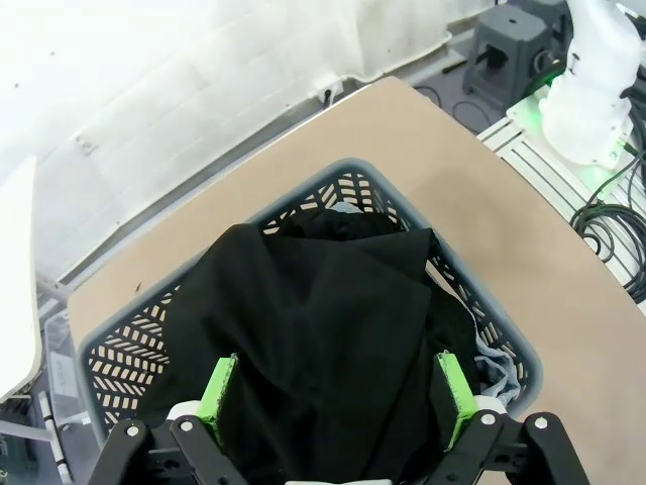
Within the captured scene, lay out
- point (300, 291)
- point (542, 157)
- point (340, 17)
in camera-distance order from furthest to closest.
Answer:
point (340, 17) → point (542, 157) → point (300, 291)

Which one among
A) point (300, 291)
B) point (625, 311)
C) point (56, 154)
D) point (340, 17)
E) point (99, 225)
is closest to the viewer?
point (300, 291)

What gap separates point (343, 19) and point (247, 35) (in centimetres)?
43.8

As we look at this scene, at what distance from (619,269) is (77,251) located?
201.4 cm

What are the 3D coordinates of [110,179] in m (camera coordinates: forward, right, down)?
(1.394, -0.920, -0.267)

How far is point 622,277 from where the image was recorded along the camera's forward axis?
0.42 metres

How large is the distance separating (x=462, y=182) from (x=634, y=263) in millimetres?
345

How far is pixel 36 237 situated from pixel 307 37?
153.1 centimetres

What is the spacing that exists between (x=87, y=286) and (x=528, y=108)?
797mm

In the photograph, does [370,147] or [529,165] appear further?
[529,165]

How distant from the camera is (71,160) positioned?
121.2 cm

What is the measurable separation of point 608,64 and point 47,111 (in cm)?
156.2

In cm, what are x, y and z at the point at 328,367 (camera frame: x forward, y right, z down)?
(16.4, 0.3, 5.9)

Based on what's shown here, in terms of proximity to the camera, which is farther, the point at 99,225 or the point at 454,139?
the point at 99,225

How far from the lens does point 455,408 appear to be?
9.7 cm

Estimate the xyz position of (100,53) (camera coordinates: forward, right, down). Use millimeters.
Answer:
(987, -771, -653)

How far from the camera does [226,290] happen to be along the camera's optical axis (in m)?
0.20

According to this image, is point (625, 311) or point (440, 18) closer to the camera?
point (625, 311)

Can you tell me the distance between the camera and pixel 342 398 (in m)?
0.16

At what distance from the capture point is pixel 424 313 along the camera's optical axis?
17.1 centimetres

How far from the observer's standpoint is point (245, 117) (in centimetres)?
155.8

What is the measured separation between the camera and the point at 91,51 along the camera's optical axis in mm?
960

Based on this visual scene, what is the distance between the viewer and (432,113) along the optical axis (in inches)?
17.50
